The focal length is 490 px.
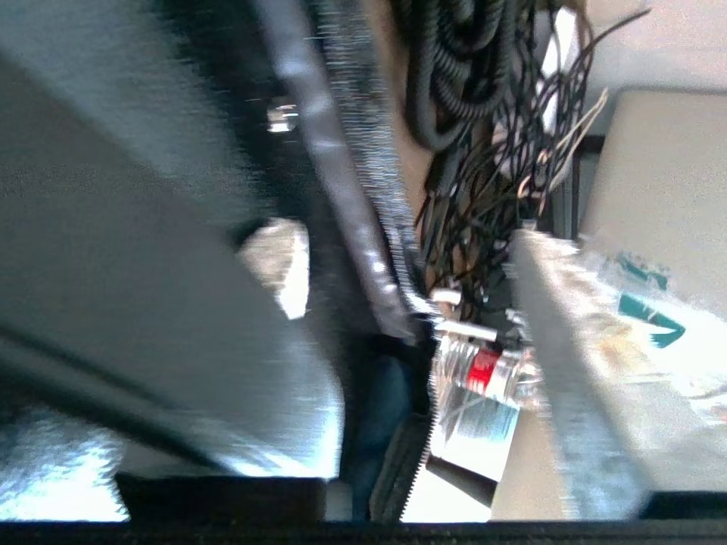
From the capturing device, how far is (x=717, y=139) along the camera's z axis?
72.6 centimetres

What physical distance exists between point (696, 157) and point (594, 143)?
14.8cm

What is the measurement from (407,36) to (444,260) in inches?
11.46

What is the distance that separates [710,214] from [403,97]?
0.55m

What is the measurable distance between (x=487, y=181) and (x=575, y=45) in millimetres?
223

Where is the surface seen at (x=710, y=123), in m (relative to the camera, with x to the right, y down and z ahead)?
(0.529, -0.228, 0.734)

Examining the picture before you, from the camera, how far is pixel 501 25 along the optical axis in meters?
0.44

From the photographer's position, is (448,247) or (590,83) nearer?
(448,247)

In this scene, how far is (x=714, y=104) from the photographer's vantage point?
0.74 m

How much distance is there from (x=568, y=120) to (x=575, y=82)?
0.177 ft

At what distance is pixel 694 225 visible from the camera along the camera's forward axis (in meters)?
0.71

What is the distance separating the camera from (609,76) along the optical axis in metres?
0.79

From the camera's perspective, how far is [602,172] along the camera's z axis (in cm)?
76.8

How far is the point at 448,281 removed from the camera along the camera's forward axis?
2.108 feet

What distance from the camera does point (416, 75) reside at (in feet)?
1.35

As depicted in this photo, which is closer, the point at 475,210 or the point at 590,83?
the point at 475,210

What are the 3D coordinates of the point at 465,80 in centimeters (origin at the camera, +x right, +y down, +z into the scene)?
(10.1, -19.0, 48.1)

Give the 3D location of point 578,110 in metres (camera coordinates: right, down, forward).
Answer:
(0.320, -0.241, 0.724)

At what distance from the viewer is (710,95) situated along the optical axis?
742 millimetres

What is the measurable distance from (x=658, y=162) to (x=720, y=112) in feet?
0.38
